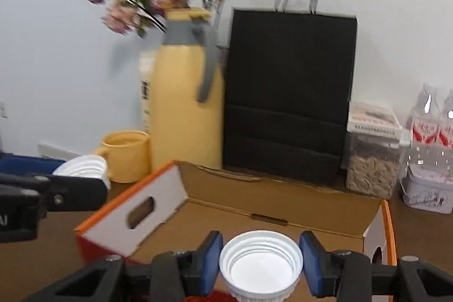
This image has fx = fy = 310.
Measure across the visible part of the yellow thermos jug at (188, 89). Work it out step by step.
Actual size ~ 12.8 cm
Endpoints: (151, 89), (223, 89)
Size in pixels = 223 - 151 = 72 px
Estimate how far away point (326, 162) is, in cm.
59.1
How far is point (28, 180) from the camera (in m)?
0.09
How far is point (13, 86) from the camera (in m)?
1.08
